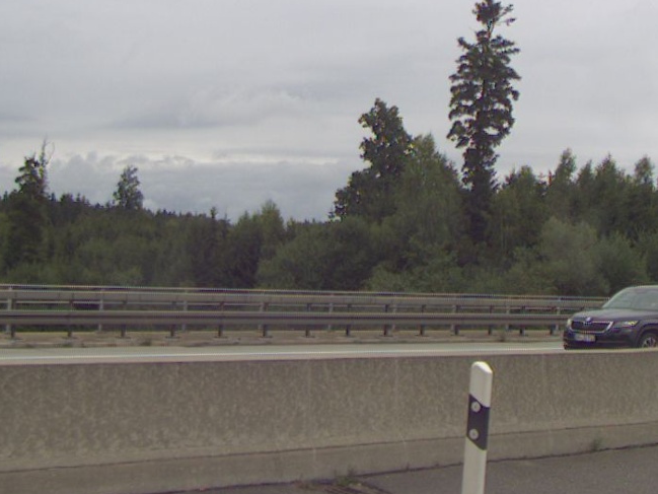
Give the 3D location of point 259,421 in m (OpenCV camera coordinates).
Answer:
(-0.54, 1.26, 7.46)

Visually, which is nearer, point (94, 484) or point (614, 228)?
point (94, 484)

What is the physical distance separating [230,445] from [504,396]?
2810 millimetres

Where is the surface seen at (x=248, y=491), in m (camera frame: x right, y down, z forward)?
(-0.58, 1.69, 7.11)

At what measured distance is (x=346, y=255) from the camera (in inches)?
2948

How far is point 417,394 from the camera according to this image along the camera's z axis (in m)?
8.32

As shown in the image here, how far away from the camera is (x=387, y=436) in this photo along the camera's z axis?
26.5ft

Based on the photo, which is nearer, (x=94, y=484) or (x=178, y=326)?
(x=94, y=484)

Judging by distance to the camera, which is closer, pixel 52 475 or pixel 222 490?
pixel 52 475

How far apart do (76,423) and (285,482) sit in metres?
1.64

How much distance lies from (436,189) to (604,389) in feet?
213

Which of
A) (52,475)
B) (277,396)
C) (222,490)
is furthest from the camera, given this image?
(277,396)

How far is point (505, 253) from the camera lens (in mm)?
71416

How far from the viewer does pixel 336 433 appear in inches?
307

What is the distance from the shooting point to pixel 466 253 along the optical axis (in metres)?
75.7

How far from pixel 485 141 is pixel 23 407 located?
3016 inches

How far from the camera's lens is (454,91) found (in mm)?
80575

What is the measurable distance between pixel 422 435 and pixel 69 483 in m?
3.06

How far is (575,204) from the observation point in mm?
73312

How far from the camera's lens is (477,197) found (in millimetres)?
79936

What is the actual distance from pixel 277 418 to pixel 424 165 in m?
66.9

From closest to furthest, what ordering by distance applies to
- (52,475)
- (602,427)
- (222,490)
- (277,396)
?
1. (52,475)
2. (222,490)
3. (277,396)
4. (602,427)

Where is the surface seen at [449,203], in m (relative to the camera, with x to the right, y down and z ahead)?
(9.13, -3.21, 77.18)
